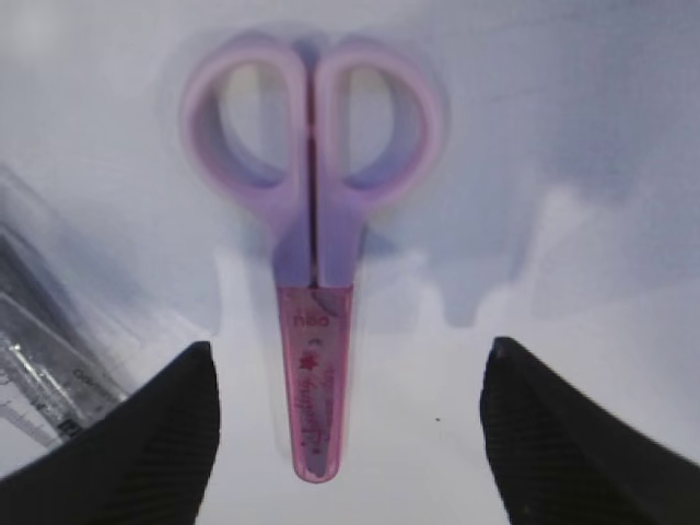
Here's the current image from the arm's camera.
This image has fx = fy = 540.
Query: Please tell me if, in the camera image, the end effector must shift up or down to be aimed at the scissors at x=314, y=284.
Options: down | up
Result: up
